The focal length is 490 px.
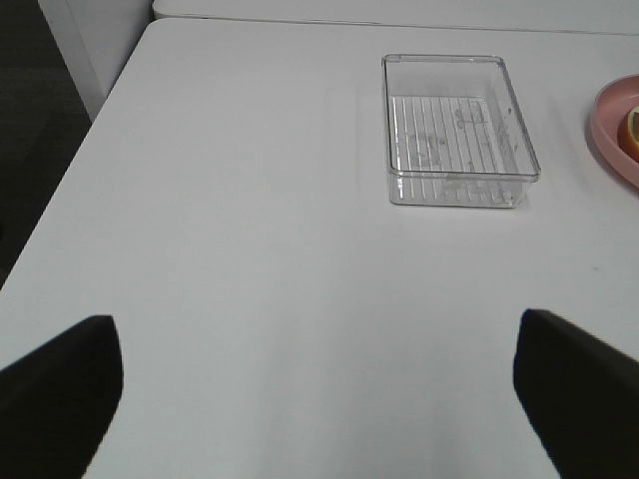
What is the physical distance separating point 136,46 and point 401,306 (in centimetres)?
49.7

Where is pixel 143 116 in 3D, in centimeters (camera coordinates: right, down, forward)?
(-19.6, -11.4, 55.8)

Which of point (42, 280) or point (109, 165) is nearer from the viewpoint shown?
point (42, 280)

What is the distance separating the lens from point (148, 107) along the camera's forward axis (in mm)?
567

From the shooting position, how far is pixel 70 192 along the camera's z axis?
0.482 metres

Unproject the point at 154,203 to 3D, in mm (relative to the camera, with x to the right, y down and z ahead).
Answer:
(-156, -14, 473)

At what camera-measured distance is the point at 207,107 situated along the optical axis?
22.41 inches

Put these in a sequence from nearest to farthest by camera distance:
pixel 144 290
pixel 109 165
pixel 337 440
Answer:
pixel 337 440 → pixel 144 290 → pixel 109 165

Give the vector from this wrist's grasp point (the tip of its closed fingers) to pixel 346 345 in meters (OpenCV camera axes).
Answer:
(0.023, 0.067, 0.259)

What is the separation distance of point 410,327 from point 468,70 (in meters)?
0.322

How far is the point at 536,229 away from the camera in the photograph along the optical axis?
459mm

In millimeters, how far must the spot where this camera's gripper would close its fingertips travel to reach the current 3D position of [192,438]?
258

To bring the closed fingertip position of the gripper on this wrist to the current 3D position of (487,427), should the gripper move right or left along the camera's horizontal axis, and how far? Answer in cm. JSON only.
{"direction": "right", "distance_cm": 11.7}

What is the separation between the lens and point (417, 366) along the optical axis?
369 mm

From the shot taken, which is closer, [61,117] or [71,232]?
[71,232]

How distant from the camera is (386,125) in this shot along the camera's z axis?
495 millimetres

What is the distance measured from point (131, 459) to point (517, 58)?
0.612 meters

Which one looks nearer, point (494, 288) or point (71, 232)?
point (494, 288)

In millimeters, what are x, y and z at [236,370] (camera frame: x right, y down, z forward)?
(-60, 113, 366)

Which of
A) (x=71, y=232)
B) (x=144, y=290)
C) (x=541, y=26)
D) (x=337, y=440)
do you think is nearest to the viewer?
(x=337, y=440)

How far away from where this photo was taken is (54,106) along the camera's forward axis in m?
1.783

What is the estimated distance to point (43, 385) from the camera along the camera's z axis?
89 millimetres

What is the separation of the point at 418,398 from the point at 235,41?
50.9 cm

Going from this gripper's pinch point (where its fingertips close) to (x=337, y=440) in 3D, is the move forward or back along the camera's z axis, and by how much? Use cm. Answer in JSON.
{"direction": "forward", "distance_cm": 21.3}

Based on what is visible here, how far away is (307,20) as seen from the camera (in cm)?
69.6

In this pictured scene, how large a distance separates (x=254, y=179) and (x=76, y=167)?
182mm

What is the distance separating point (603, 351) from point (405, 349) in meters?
0.292
